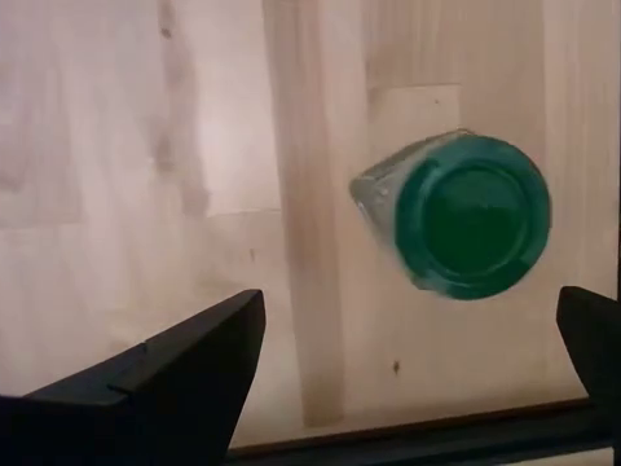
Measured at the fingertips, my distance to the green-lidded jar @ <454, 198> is 3 centimetres.
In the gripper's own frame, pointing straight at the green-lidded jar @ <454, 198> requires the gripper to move up.
